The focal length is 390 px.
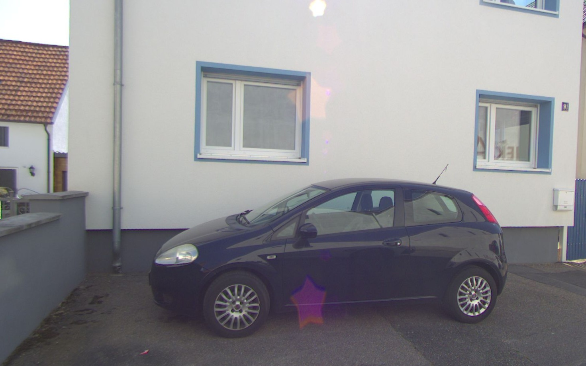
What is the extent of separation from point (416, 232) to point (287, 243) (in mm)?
1329

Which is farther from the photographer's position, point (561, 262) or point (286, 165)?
point (561, 262)

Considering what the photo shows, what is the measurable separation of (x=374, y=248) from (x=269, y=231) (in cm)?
109

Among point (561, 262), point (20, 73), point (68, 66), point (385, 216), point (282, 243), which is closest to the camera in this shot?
point (282, 243)

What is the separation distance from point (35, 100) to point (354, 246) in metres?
20.5

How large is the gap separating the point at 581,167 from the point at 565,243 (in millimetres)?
6030

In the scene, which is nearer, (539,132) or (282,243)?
(282,243)

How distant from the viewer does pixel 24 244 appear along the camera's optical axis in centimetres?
362

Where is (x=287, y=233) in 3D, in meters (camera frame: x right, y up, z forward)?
(-0.04, -0.47, 3.79)

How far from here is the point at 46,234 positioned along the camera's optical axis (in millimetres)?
4185

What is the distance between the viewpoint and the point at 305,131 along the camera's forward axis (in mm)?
6283

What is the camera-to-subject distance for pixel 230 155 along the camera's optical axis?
19.8ft

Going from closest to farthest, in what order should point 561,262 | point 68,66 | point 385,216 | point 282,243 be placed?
point 282,243 < point 385,216 < point 68,66 < point 561,262

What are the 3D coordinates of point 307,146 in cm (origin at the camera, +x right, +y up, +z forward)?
(25, 55, 628)

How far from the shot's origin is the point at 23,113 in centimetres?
1877

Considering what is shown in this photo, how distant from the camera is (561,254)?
24.8 feet

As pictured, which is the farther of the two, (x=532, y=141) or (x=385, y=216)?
(x=532, y=141)

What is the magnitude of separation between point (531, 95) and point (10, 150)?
68.4 feet

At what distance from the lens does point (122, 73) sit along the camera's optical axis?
5749mm

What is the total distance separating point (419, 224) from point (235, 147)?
11.2 feet

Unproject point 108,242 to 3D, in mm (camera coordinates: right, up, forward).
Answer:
(-2647, -823, 5888)

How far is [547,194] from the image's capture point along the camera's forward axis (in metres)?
7.19

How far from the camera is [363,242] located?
3827 mm
